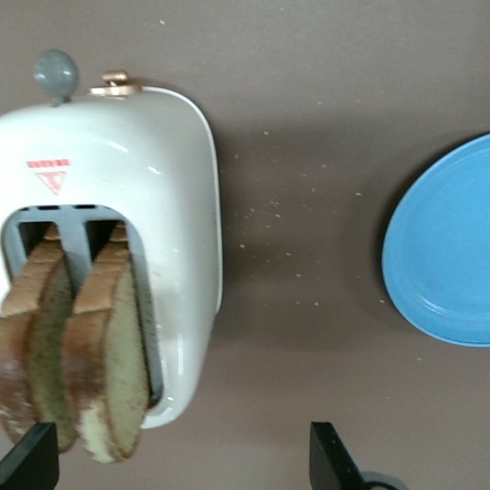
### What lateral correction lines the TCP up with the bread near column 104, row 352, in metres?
0.041m left

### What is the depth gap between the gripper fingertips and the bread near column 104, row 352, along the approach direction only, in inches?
approx. 1.6in

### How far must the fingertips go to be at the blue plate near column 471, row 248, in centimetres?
approx. 33.6cm

